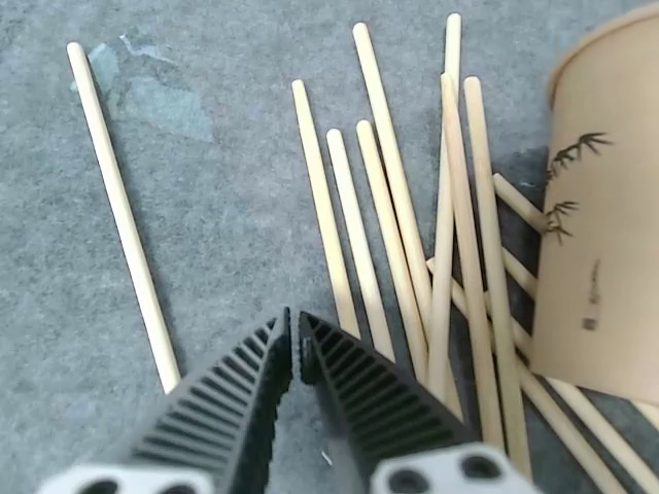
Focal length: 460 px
> how far the surface at (366, 161) from the surface at (303, 306)
5.6 cm
> In the actual world, the surface at (640, 475) is how far from the surface at (203, 389)?
13.2 cm
> Tell me the distance between the camera and the surface at (452, 255).
15.7 cm
> Estimate depth: the surface at (366, 161).
16.4 cm
> Calculate the distance from the surface at (452, 255) to the surface at (46, 237).
13.9 cm
> Are the camera and the surface at (46, 237) more than 40 cm apart?
No
> Find the depth of the surface at (203, 389).
9.6 cm
> What is the depth value of the surface at (333, 269)?
15.3 cm
